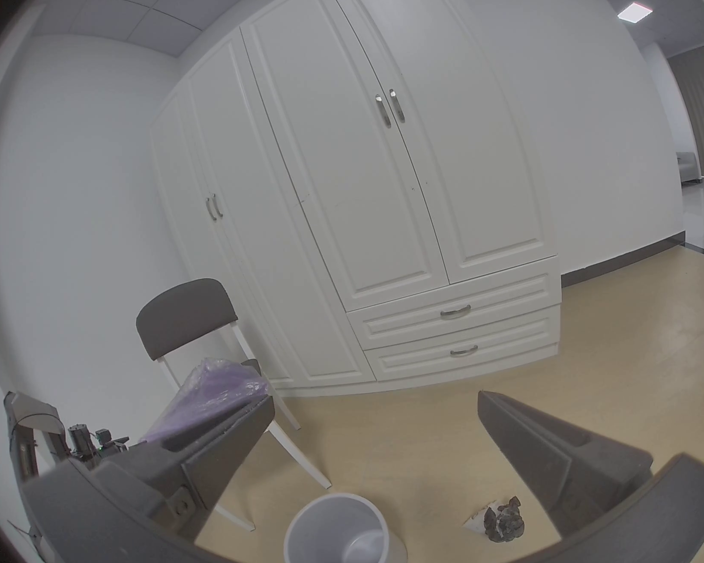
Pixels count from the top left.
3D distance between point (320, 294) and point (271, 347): 43.2 cm.
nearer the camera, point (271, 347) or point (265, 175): Point (265, 175).
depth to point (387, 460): 62.3 cm.
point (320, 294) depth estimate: 86.1 cm.
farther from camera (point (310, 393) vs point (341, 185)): Point (310, 393).
